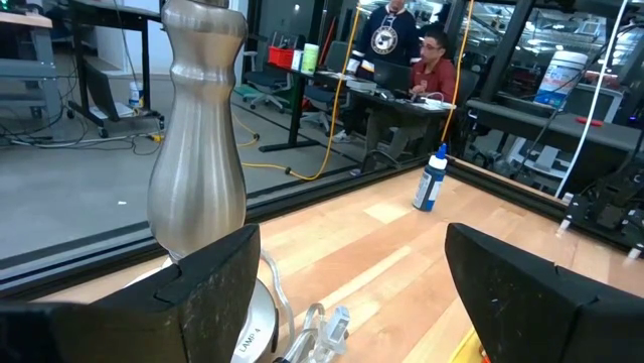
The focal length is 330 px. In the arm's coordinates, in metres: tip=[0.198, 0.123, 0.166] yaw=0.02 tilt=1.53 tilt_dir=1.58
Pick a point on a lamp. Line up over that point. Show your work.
Lamp: pixel (196, 131)
Spot straight below the gripper: below the picture
Offset right in the picture ≈ -0.078 m
Offset up in the picture ≈ 0.065 m
Picture right, in the arm's axes = (cos(yaw), sin(yaw)) = (cos(0.02), sin(0.02)) = (1.000, 0.020)
Picture up, in the arm's axes = (-sin(yaw), cos(yaw)) = (-0.020, 1.000)
Move = offset right × picture right + offset up × picture up = -0.078 × (1.000, 0.020) + 0.065 × (-0.020, 1.000) = (-0.079, 0.063) m
New position = tip + move = (0.198, 0.123) + (-0.079, 0.063) = (0.119, 0.186) m
Length of the move = √((-0.079)² + 0.063²) = 0.101 m
Already lined up (within 0.02 m)? 0.101 ≥ 0.02, so no
